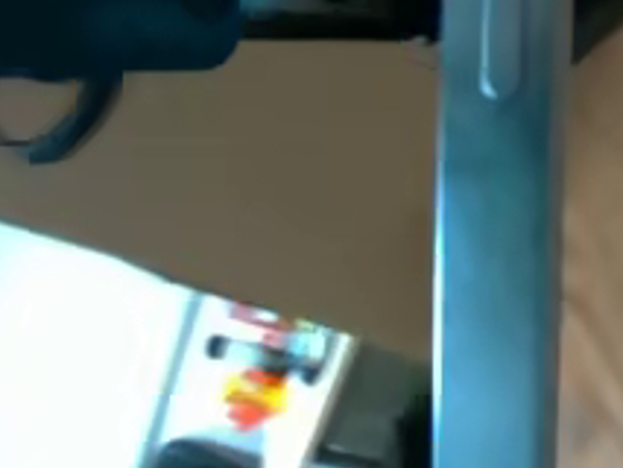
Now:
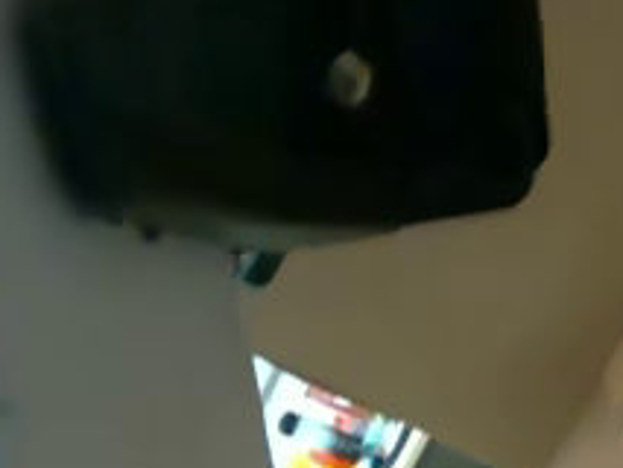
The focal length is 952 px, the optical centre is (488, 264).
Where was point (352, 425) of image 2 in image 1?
[279, 340]
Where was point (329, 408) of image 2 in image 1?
[255, 326]
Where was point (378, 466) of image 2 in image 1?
[309, 377]
